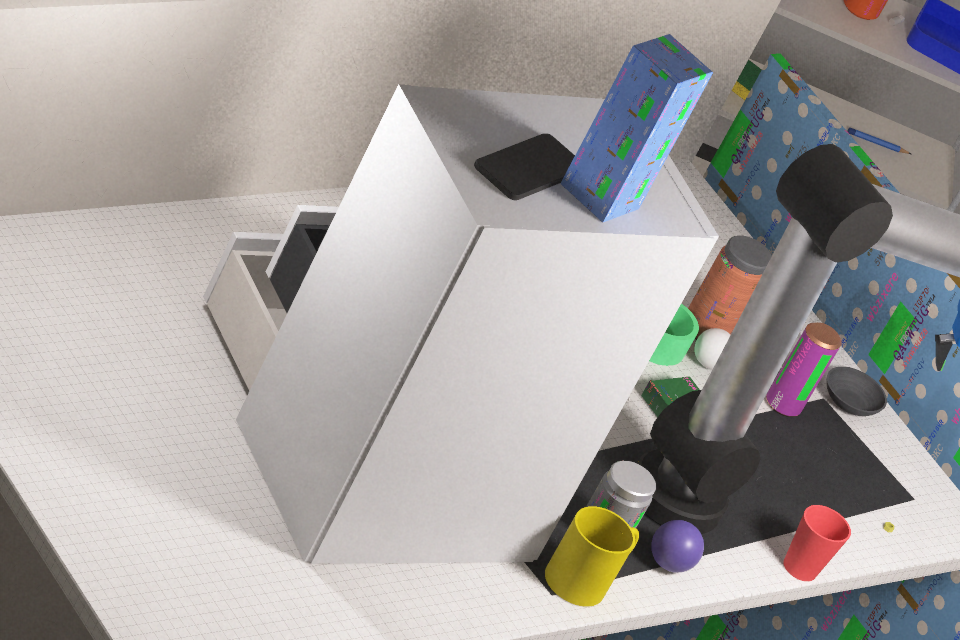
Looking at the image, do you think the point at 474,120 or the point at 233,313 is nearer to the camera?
the point at 474,120

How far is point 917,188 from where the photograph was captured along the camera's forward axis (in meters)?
6.482

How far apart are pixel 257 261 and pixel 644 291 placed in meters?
0.599

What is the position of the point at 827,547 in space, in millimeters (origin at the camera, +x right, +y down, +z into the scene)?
(445, 291, 5080)

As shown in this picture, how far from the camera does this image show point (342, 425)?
4.694 metres

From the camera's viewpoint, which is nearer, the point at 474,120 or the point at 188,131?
the point at 474,120

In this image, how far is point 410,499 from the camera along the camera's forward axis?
15.585ft

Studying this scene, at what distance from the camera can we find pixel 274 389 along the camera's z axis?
483.4 centimetres

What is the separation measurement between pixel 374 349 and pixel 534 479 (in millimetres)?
306

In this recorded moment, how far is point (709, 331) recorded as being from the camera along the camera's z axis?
17.653 ft

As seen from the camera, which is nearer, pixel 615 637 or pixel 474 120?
pixel 474 120

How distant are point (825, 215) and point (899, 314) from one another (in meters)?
0.834

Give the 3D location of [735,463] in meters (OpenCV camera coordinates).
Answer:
(0.325, 0.183, 5.048)

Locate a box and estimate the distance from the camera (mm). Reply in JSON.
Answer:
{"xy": [636, 127], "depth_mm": 4490}

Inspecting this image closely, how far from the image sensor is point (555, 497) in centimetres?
485.8

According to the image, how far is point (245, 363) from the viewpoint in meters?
4.951

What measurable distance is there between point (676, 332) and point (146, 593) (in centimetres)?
108.3

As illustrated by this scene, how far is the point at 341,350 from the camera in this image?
15.421 feet

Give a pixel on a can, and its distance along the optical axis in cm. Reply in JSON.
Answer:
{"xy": [803, 369], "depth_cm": 533.5}
